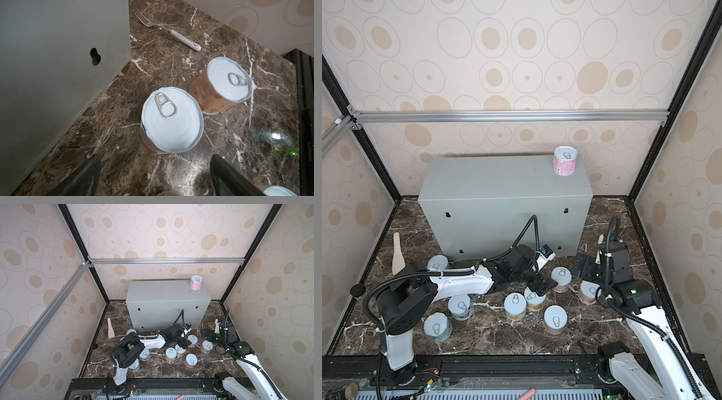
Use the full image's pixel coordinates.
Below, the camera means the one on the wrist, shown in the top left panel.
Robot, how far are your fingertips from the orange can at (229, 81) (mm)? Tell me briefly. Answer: The distance separating the orange can at (229, 81) from the fingertips is 152mm.
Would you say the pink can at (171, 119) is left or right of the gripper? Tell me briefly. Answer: To reach the pink can at (171, 119), the hand has to go right.
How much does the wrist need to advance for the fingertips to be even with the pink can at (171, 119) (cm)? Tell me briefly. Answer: The gripper's remaining advance to be level with the pink can at (171, 119) is 4.4cm.
